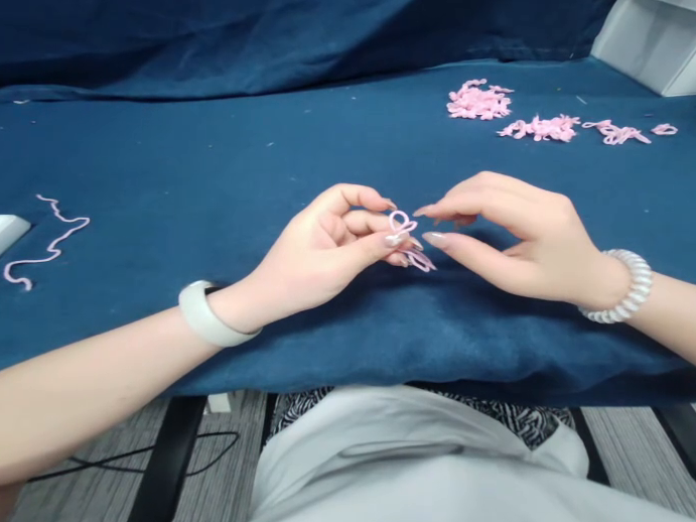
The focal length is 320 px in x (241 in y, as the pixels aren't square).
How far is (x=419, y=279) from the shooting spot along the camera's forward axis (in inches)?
10.23

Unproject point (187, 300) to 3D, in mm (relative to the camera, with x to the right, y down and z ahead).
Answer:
(-93, 29, 210)

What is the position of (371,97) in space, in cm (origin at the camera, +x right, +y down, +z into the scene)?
(4.0, -36.8, 49.4)

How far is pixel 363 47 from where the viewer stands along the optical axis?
1.531 ft

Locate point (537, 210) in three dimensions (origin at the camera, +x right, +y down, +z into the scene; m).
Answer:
(0.096, -0.034, 0.146)

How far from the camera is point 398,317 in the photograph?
9.67 inches

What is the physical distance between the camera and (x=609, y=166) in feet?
1.027

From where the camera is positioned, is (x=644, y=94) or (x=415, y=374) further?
(x=644, y=94)

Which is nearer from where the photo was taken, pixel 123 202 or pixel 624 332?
pixel 624 332

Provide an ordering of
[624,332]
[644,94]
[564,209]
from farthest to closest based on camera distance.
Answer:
[644,94], [624,332], [564,209]

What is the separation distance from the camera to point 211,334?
8.21 inches

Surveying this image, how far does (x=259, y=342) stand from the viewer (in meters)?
0.257

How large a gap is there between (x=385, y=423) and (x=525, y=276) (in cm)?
25.7

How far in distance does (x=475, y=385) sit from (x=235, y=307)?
270mm

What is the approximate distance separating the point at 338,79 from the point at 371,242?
1.879 feet

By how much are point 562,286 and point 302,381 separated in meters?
0.185

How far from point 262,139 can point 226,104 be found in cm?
19.5

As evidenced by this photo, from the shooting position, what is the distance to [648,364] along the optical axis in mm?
205

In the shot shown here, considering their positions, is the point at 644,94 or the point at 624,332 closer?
the point at 624,332

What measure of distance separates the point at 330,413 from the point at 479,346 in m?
0.228

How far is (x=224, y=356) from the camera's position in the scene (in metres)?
0.255

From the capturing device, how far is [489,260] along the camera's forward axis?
0.167m

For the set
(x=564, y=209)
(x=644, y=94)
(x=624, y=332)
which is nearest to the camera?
(x=564, y=209)
